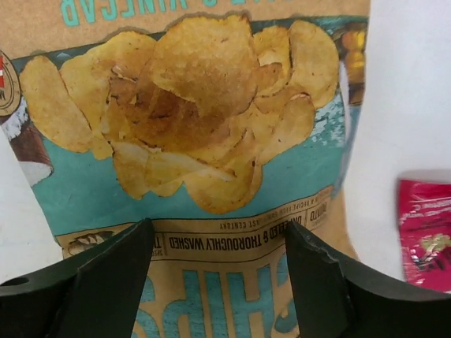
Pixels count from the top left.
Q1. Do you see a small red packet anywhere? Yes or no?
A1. yes

